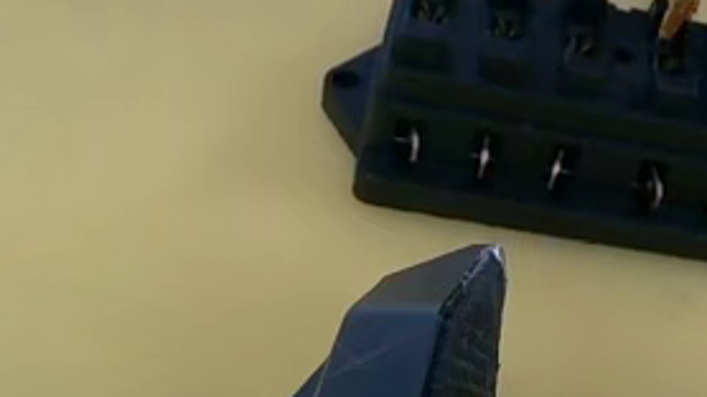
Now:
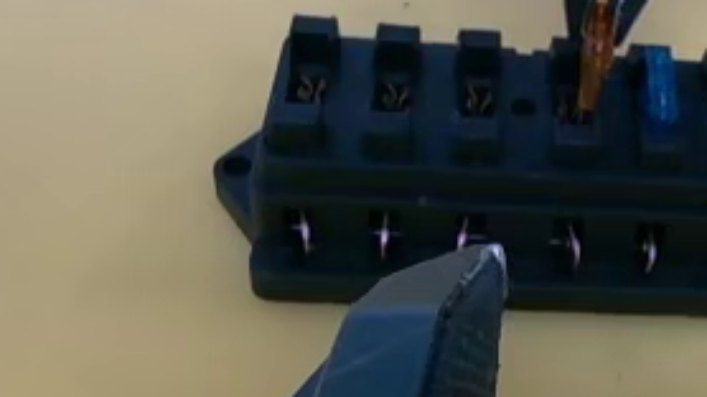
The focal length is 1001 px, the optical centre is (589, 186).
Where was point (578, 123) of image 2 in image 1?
[674, 76]
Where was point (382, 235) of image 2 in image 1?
[482, 156]
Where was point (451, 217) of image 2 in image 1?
[548, 147]
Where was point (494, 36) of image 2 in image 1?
out of view
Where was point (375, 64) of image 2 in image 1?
out of view
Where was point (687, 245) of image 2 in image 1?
out of view
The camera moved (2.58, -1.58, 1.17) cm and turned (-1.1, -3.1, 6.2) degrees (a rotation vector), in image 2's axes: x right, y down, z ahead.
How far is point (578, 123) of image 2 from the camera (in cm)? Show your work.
In image 1: (674, 76)
Lens distortion: small
Without the rotation = (674, 76) rotated by (1.1, 3.1, -6.2) degrees = (715, 44)
Parallax in x = 715 - 578 = 137 px
Pixels from centre = 715 - 589 = 126 px
Depth = (focal length * move right - pixels from centre * move ahead) / parallax = (1001 * 2.58 - 126 * 1.17) / 137 = (2582.58 - 147.42) / 137 = 2435.16 / 137 = 17.8 cm
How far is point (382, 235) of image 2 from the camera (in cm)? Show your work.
In image 1: (482, 156)
Lens distortion: small
Without the rotation = (482, 156) rotated by (1.1, 3.1, -6.2) degrees = (533, 146)
Parallax in x = 533 - 382 = 151 px
Pixels from centre = 533 - 589 = -56 px
Depth = (focal length * move right - pixels from centre * move ahead) / parallax = (1001 * 2.58 - (-56) * 1.17) / 151 = (2582.58 - (-65.52)) / 151 = 2648.1 / 151 = 17.5 cm
